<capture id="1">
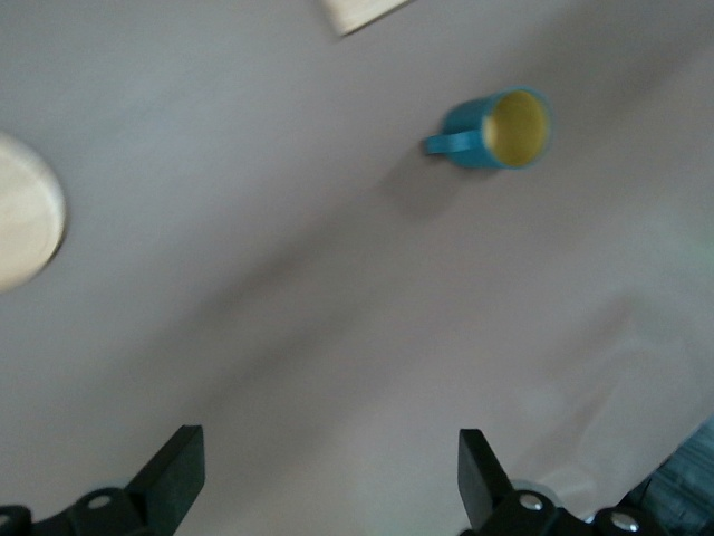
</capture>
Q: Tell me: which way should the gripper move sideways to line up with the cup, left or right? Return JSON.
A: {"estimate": "right"}
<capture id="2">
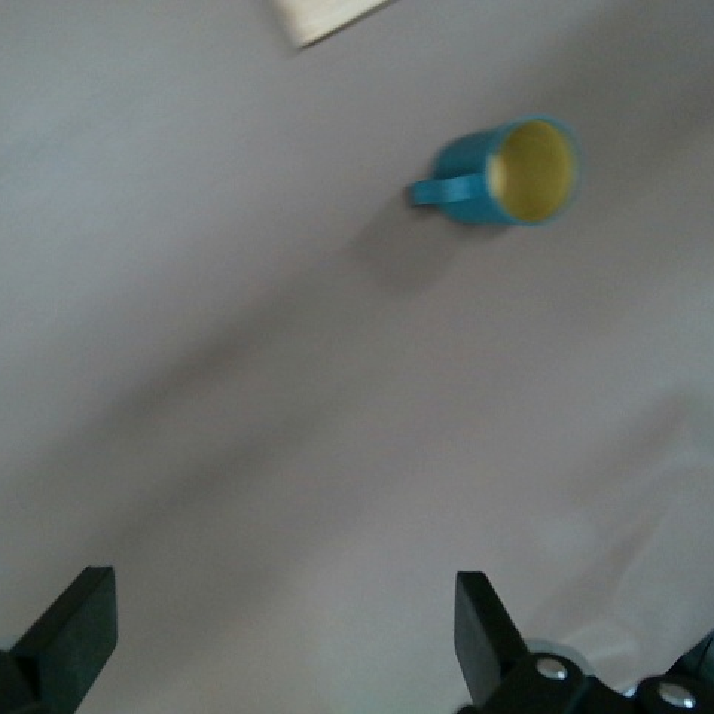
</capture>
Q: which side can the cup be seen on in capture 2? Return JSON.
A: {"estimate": "right"}
